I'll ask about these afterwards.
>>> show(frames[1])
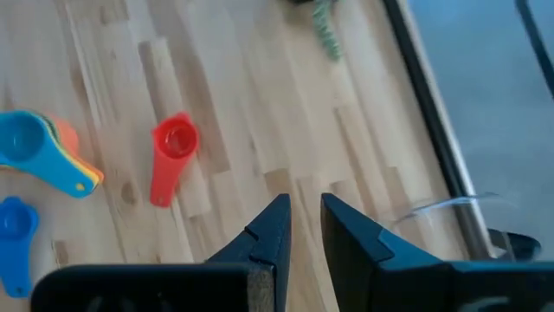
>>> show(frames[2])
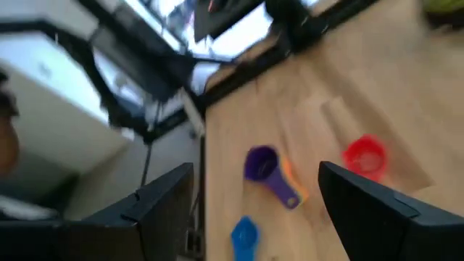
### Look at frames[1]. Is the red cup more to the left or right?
left

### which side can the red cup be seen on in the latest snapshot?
right

